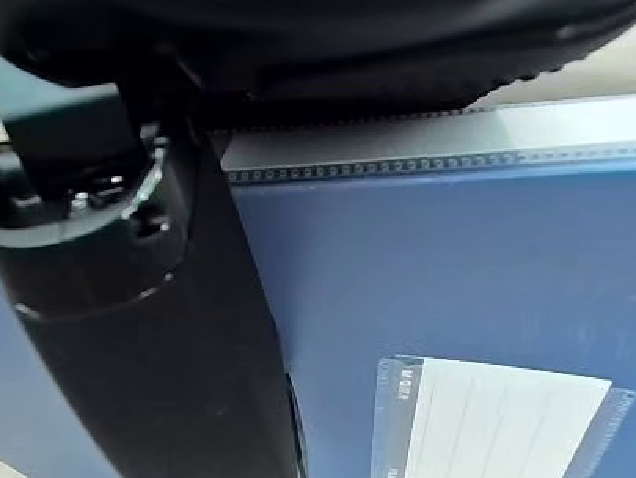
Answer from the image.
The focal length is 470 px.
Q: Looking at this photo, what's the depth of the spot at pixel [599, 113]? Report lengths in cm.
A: It's about 7.6 centimetres away.
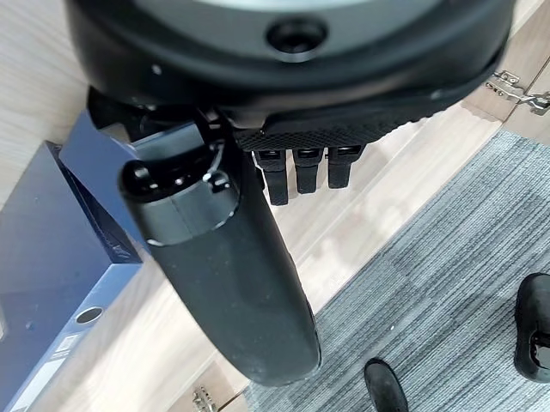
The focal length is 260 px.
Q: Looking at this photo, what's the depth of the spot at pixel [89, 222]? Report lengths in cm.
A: It's about 25.4 centimetres away.
